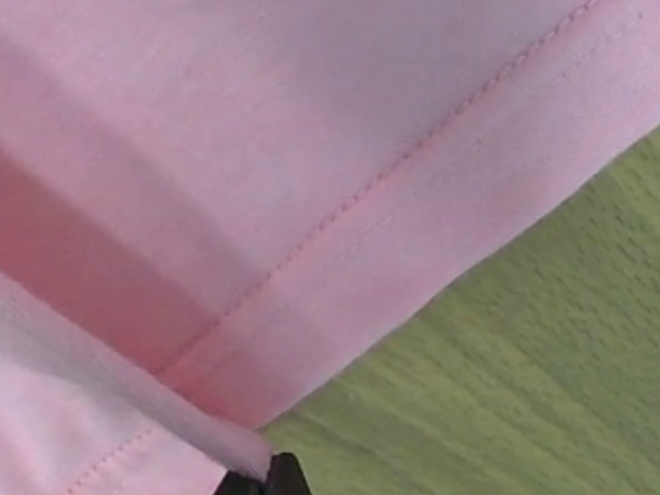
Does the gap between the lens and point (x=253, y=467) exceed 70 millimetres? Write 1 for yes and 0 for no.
1
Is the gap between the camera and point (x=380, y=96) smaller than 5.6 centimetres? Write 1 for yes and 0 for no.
0
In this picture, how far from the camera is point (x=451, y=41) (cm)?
Approx. 13.0 centimetres.
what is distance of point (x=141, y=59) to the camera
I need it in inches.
Approx. 4.9 inches.
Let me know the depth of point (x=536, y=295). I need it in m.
Approx. 0.159 metres.
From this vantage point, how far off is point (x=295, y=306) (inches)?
Approx. 5.9 inches.
